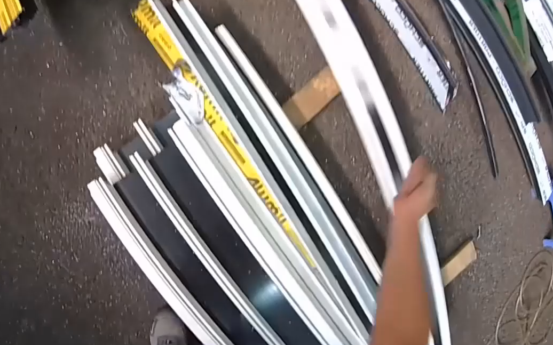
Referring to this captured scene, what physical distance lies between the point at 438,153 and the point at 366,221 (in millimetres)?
304

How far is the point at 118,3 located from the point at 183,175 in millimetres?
513

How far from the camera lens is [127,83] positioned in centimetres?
74.2

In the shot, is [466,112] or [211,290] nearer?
[211,290]

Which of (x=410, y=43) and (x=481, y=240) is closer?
(x=410, y=43)

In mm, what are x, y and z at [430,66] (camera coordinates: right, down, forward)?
(396, -244, 726)

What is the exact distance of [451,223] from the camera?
930mm

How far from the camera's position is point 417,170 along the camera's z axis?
0.61 metres

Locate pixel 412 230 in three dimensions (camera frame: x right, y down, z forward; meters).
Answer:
(0.232, 0.103, 0.519)

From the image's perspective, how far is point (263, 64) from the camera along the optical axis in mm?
799

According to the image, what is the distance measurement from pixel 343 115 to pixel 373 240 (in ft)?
1.20

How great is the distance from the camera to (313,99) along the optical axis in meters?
0.81

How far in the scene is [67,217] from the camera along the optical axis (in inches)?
28.96

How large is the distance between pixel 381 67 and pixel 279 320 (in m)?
0.72

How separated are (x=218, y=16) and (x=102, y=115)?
401mm

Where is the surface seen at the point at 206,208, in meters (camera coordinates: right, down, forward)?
(-0.149, 0.080, 0.701)

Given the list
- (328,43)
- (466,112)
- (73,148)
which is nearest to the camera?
(328,43)

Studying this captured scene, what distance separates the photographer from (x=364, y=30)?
85.5 cm

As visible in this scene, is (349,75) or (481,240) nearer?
(349,75)

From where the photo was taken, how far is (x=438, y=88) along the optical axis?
2.458 ft

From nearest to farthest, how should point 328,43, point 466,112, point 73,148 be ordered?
point 328,43, point 73,148, point 466,112

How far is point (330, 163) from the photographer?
2.752 ft

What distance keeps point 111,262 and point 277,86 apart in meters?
0.63
